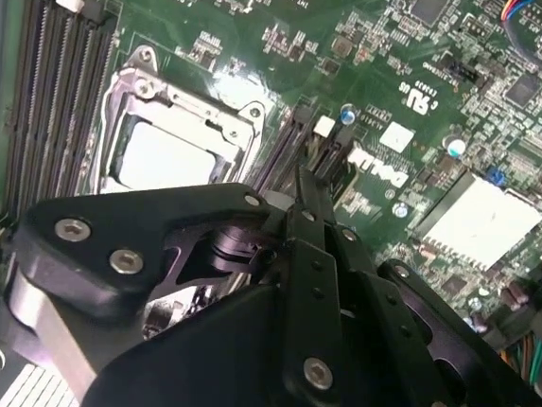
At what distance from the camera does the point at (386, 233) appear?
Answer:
212 mm
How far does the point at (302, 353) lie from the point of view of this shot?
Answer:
67 mm
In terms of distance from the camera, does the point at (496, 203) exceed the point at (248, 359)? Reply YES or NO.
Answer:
YES
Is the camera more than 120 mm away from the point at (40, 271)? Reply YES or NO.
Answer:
NO
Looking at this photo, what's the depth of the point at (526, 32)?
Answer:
154 mm
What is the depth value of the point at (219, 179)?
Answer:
198 mm
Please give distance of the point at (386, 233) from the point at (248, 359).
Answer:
159 mm
